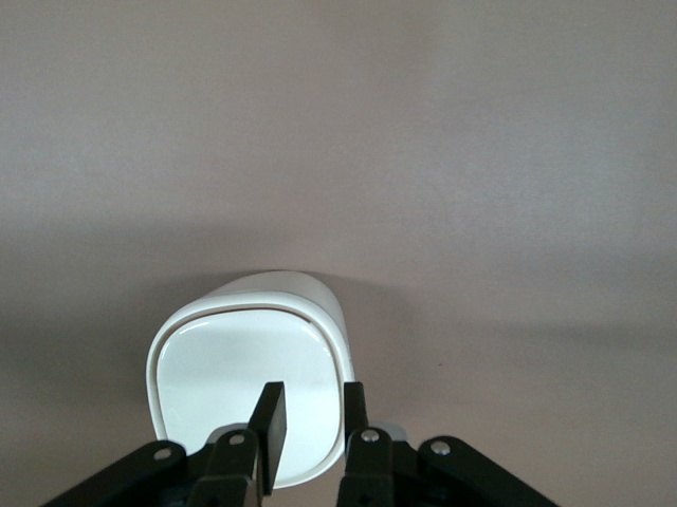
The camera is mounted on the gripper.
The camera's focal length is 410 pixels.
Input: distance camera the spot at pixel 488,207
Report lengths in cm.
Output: 37.4
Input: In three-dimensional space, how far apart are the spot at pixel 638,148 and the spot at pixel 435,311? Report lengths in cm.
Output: 23.6
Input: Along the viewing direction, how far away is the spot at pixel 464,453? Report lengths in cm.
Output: 9.8
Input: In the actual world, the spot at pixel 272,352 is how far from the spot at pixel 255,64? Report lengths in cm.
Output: 25.5
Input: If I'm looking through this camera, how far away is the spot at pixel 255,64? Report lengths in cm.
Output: 36.0
